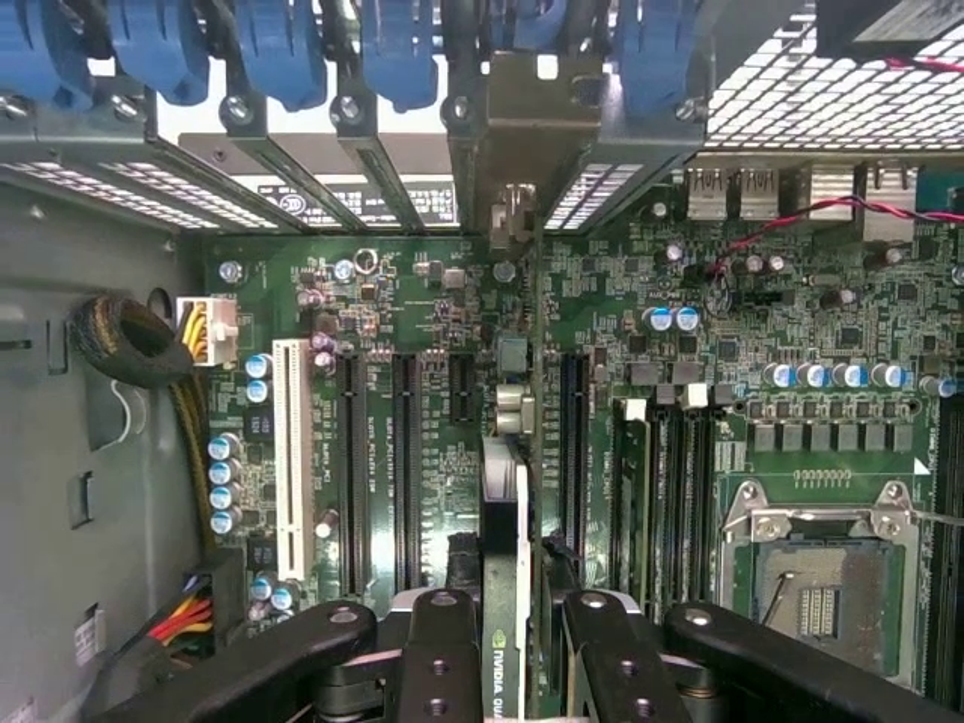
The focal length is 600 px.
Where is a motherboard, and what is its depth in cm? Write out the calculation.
Pixel: (728, 440)
Opposite edges: (219, 436), (952, 457)
Size in pixels = √((952 − 219)² + (457 − 436)²) = 733 px
Real size ≈ 27.5 cm
Depth = focal length × real size / size in pixels = 600 × 27.5 / 733 = 22.5 cm
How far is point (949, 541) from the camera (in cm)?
22.3
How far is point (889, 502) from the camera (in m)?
0.22
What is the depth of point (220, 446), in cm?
21.4
